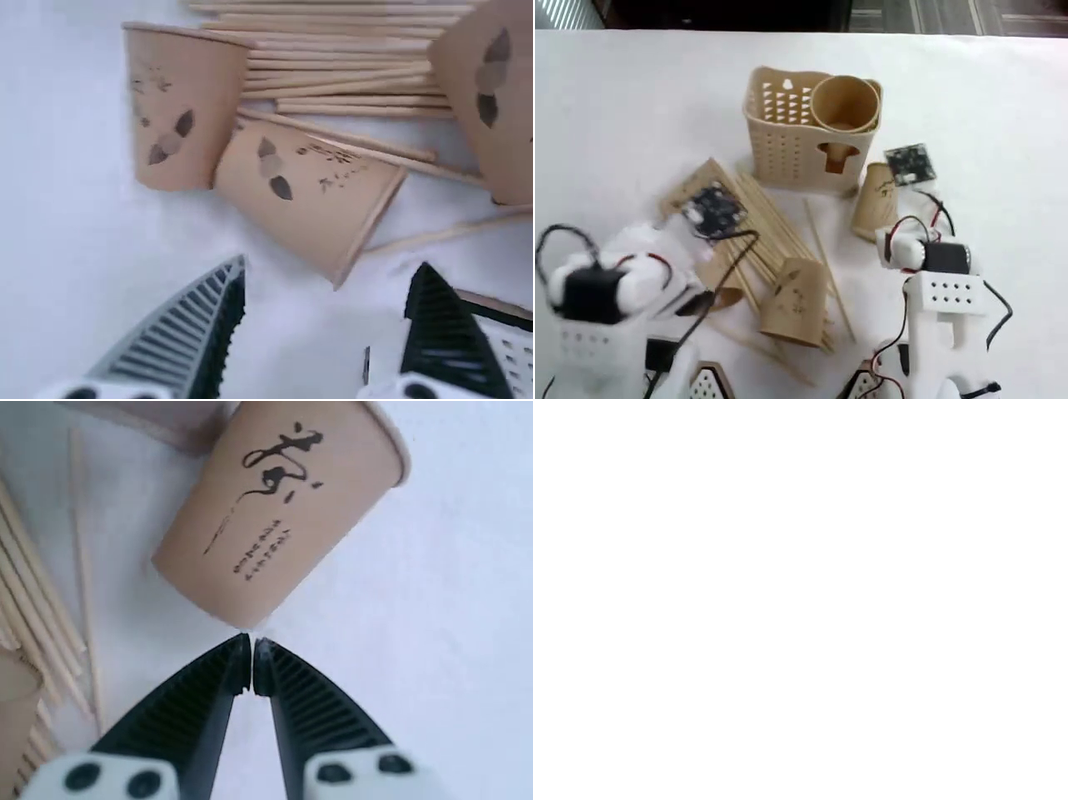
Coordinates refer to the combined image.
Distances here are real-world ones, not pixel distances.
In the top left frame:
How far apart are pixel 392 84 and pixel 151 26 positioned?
0.131m

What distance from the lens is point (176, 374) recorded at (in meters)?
0.085

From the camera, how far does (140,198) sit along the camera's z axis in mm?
265

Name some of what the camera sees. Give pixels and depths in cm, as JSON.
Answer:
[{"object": "tipped cup", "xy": [309, 199], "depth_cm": 16.6}, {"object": "neighbour cup", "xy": [179, 107], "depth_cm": 18.1}]

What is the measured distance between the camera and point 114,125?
26.4 cm

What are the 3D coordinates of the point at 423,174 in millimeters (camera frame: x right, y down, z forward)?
(95, -11, 217)

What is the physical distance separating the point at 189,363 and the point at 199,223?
170mm

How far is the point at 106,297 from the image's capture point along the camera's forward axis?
0.928 feet

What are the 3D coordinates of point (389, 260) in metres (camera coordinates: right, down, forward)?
(0.079, 0.040, 0.228)

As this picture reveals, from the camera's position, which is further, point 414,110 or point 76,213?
point 76,213

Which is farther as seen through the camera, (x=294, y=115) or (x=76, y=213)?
(x=76, y=213)

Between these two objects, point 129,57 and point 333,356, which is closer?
point 129,57

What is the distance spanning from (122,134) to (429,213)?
0.674 ft

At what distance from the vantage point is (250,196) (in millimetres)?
185

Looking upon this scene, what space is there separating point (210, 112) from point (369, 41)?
0.101 meters

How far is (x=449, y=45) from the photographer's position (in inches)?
6.59

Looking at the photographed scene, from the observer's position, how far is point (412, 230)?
223 millimetres

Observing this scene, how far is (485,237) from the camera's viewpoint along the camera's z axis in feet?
0.700
